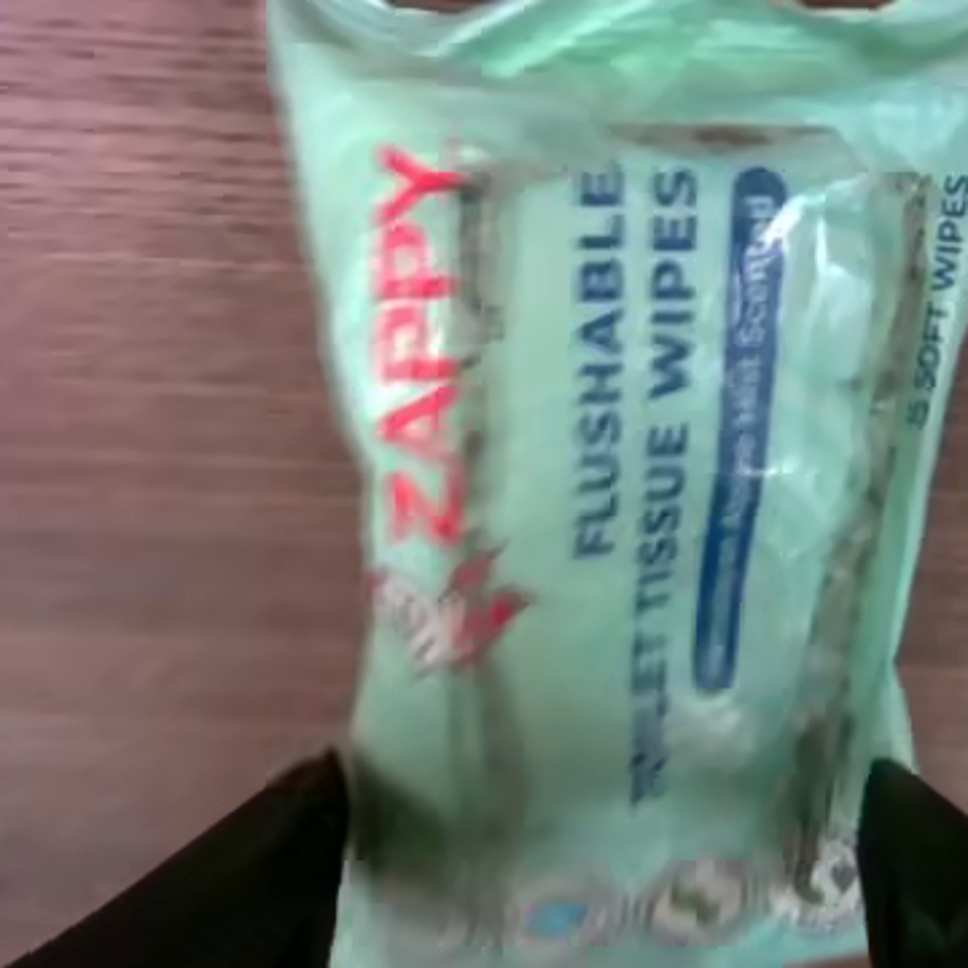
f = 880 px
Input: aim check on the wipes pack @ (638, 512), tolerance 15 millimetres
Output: nope
